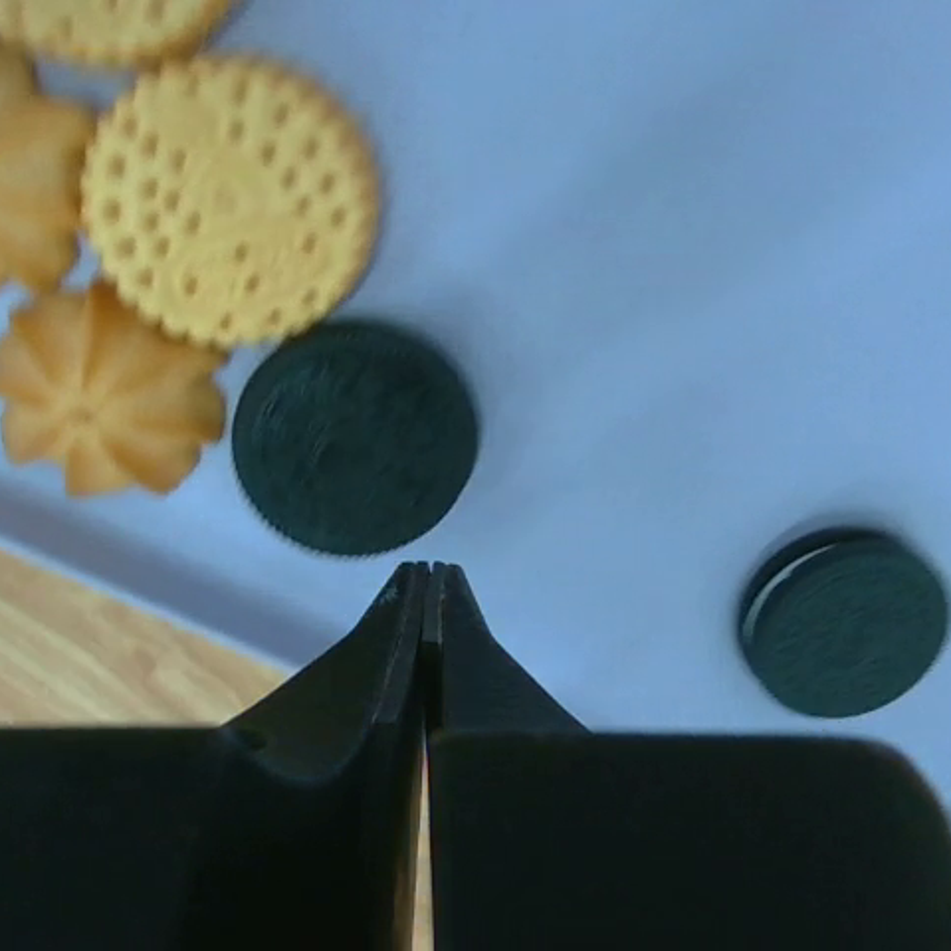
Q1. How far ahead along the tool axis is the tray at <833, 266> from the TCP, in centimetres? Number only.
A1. 5.7

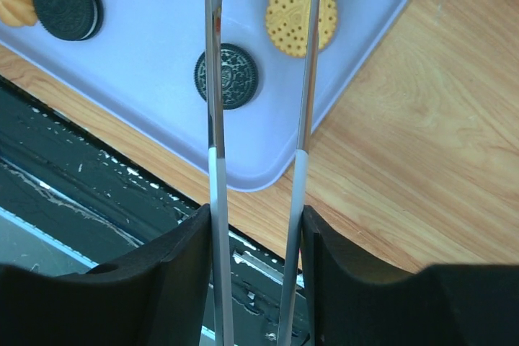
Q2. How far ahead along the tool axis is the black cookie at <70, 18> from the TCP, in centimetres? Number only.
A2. 14.4

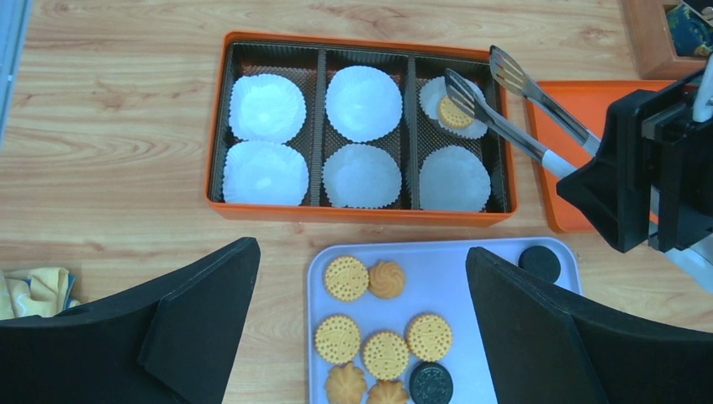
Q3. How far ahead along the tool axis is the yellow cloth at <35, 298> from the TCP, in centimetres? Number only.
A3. 5.9

